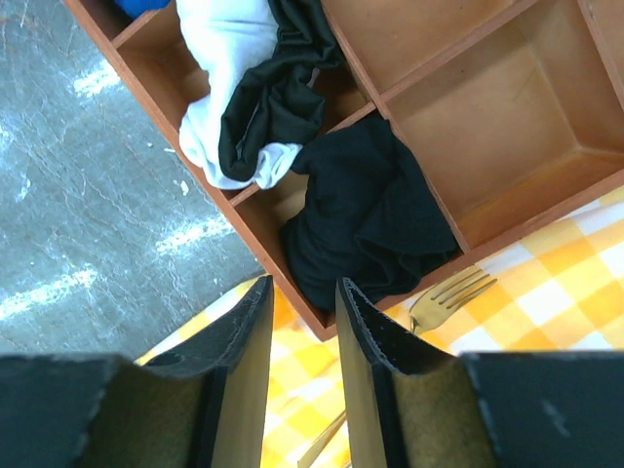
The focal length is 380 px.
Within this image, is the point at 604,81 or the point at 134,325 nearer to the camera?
the point at 604,81

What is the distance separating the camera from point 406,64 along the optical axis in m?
0.199

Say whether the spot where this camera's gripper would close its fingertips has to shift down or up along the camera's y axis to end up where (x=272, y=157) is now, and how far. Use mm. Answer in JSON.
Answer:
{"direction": "up", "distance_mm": 55}

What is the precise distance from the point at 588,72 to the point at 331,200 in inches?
5.22

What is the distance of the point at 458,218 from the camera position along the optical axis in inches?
8.65

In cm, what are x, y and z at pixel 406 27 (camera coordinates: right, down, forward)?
(4.9, -10.6, 19.3)

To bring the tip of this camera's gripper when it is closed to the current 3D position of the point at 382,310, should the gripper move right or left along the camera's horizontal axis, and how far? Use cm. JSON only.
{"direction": "right", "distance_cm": 3.9}

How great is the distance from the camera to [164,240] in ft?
0.812

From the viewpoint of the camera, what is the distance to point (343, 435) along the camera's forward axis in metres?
0.286

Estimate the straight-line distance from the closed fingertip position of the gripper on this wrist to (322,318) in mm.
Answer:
62

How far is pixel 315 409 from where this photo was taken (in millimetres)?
280

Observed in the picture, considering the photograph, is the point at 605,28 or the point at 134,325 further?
the point at 134,325

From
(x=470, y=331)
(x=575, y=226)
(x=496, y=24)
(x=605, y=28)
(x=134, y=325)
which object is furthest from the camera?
(x=134, y=325)

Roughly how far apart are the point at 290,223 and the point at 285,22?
3.87 inches

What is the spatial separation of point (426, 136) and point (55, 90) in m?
0.216

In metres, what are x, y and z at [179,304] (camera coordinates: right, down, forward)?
(-0.090, 0.048, 0.263)

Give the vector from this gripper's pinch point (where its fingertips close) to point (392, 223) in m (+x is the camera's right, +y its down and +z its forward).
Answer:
(0.039, -0.026, 0.022)

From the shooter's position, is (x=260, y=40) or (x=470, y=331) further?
(x=470, y=331)

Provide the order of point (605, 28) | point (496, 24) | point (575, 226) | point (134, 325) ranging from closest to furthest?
point (496, 24) < point (605, 28) < point (575, 226) < point (134, 325)

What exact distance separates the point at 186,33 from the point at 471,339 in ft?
0.785

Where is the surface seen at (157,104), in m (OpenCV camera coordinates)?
(-0.070, -0.059, 0.173)

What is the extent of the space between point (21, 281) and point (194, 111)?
19.8 centimetres

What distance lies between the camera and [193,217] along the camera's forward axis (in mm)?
241

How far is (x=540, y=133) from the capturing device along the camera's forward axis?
0.668 ft

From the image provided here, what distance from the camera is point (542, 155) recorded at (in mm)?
207

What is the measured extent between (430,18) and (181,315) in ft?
0.774

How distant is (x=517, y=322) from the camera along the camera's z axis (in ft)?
0.798
